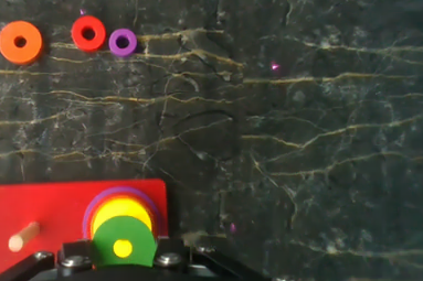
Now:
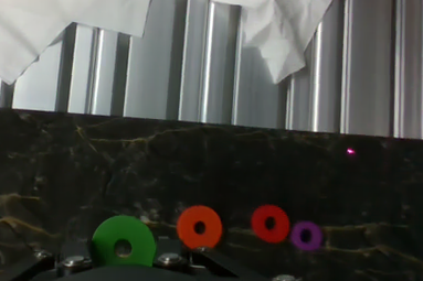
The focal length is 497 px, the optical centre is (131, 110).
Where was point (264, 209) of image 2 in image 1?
[81, 21]
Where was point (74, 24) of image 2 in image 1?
out of view
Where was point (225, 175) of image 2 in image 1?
out of view
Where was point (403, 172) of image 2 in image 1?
out of view
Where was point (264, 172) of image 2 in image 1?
out of view
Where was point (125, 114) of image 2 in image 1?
out of view
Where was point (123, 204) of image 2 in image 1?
out of view
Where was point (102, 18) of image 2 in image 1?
out of view
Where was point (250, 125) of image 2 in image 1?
out of view
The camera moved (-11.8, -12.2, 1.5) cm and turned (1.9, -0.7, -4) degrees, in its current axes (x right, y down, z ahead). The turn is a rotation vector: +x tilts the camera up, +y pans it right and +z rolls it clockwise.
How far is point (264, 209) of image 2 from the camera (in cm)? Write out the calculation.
In image 1: (81, 21)
Lens distortion: small
With the camera's turn undone = (81, 21) rotated by (-1.9, 0.7, 4) degrees = (93, 35)
Parallax in y = 35 - 209 = -174 px
Pixels from centre = 35 - 110 = -75 px
Depth = (focal length * move down - pixels from centre * move ahead) / parallax = (497 * (-12.2) - (-75) * 1.5) / (-174) = (-6063.4 - (-112.5)) / (-174) = -5950.9 / (-174) = 34.2 cm
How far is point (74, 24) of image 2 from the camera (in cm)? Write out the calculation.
In image 1: out of view, so can't triangulate
Depth ~ 36.4 cm
